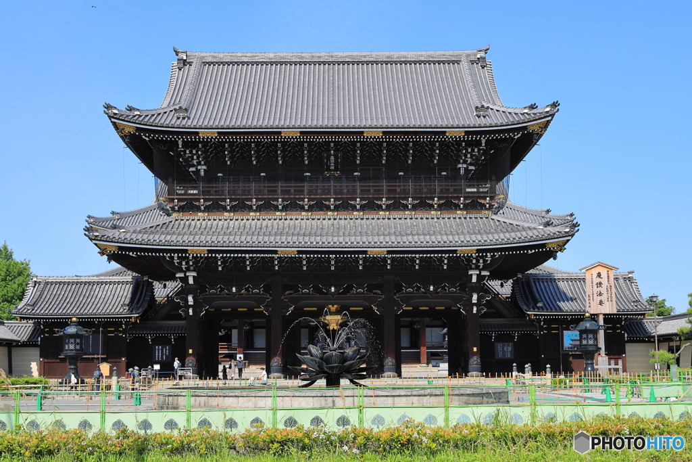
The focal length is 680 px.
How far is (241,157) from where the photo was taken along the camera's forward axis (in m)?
34.6

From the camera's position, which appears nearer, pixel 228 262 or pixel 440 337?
pixel 228 262

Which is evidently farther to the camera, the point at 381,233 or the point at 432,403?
the point at 381,233

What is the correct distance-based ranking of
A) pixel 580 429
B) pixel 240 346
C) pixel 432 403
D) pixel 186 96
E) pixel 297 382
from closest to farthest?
pixel 580 429, pixel 432 403, pixel 297 382, pixel 186 96, pixel 240 346

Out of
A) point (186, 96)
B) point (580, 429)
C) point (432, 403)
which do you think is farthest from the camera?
point (186, 96)

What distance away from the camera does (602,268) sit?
122ft

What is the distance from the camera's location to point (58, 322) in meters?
38.2

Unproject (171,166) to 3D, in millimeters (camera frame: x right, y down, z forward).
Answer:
(-9007, -3323, 35031)

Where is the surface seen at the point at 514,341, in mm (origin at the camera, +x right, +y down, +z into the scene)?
(9630, 6330, 38656)

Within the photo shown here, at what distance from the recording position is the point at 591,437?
1664cm

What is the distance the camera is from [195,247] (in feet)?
100

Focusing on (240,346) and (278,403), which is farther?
(240,346)

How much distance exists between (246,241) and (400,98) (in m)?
12.6

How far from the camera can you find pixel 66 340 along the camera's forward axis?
98.0 feet

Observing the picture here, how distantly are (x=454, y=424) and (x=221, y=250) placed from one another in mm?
16296

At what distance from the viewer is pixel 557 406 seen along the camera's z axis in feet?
59.8

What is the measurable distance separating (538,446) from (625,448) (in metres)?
2.19

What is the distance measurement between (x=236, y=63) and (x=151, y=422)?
27603 mm

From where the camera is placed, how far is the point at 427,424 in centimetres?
1780

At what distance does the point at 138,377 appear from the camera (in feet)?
111

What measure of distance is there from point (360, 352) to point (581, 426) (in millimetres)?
9537

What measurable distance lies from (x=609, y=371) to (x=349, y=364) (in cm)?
1974

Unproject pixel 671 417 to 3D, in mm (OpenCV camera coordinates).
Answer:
(8812, 5051, 18328)
